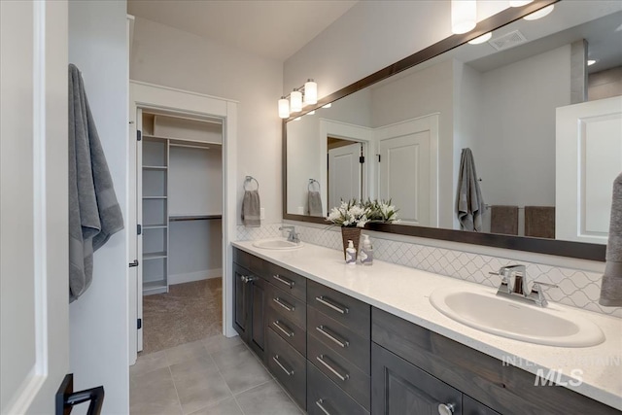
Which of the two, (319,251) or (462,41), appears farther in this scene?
(319,251)

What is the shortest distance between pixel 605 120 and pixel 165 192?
13.5 feet

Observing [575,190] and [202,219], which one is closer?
[575,190]

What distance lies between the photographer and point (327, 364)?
4.62 feet

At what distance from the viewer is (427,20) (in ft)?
5.24

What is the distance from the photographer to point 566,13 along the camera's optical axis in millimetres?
1120

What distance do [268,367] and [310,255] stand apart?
33.7 inches

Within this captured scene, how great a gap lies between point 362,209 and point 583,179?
42.6 inches

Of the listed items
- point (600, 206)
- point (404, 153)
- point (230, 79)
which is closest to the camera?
point (600, 206)

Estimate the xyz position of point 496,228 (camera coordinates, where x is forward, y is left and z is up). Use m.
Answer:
(1.29, -0.86, -0.10)

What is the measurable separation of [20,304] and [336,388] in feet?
4.31

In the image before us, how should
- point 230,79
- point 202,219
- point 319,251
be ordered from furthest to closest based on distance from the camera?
1. point 202,219
2. point 230,79
3. point 319,251

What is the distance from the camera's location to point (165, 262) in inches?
150

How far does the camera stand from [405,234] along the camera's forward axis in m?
1.70

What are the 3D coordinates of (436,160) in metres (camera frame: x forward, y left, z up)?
(1.58, -0.71, 0.26)

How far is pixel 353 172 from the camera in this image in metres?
2.13

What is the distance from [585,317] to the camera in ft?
3.15

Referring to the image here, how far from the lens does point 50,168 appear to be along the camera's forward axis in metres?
0.50

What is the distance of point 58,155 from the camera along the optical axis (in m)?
0.55

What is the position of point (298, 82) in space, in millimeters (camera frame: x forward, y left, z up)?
(2719, 119, 1224)

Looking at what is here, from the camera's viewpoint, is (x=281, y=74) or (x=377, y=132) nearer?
(x=377, y=132)

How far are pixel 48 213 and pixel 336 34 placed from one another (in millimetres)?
2378

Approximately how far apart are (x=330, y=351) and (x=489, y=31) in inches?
67.6
